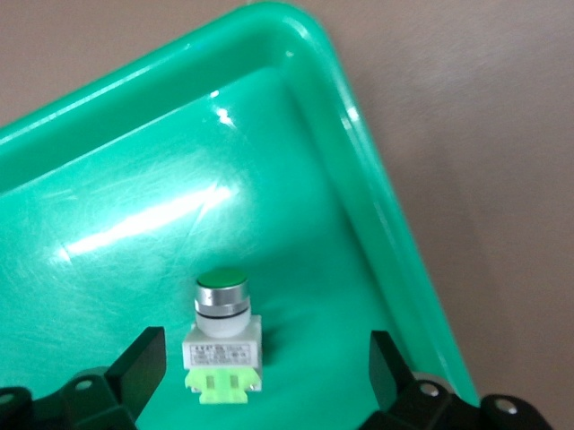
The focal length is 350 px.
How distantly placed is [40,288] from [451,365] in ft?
0.746

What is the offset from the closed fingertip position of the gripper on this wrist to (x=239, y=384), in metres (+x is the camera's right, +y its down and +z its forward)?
(-0.015, 0.021, 0.009)

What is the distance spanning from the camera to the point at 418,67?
0.591 ft

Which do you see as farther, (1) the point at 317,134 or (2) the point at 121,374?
(1) the point at 317,134

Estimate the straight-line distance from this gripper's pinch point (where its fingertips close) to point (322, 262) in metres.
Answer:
0.057

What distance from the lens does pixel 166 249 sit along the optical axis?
0.192 m

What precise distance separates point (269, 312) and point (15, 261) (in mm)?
143

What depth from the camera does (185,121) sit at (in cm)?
18.1

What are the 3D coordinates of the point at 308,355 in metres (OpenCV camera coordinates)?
(0.011, 0.081, 0.205)

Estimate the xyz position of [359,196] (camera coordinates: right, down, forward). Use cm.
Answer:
(3.5, -1.1, 17.4)

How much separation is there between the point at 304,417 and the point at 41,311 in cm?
16.6

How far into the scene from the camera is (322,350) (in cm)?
20.5

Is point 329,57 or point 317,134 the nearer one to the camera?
point 329,57

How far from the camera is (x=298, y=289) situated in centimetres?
19.8

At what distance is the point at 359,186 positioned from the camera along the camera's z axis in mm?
171

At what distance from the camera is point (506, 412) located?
0.304 ft

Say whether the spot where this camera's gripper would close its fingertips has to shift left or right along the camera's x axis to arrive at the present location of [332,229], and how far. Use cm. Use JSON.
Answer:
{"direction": "right", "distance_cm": 3.4}

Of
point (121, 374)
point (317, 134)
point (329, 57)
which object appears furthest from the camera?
point (317, 134)

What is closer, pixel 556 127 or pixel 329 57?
pixel 329 57

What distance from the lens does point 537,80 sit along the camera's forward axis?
0.602 ft

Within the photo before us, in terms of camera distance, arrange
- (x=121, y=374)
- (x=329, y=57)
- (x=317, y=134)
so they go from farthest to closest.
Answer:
(x=317, y=134) > (x=329, y=57) > (x=121, y=374)

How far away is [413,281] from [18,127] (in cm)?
19.7

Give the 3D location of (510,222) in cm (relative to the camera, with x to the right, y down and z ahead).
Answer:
(12.6, 0.2, 19.6)

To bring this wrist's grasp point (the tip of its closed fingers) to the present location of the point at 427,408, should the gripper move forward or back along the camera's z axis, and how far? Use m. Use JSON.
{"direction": "back", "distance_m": 0.069}

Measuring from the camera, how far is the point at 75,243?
7.45 inches

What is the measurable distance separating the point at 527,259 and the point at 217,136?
190mm

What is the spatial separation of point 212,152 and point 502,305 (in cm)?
19.0
